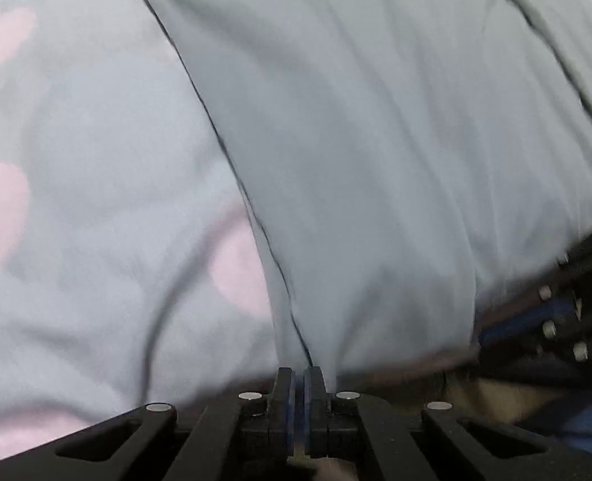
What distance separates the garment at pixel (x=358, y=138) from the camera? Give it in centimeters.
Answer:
About 23.7 cm.
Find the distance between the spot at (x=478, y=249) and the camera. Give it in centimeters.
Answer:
About 23.4 cm.
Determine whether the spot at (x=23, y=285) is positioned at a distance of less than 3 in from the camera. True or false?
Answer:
False.
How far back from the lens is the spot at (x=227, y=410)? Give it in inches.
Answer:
About 3.7 in.
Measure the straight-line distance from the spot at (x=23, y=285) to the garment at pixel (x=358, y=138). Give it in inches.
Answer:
About 8.0 in.
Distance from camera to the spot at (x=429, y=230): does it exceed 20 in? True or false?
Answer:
False.
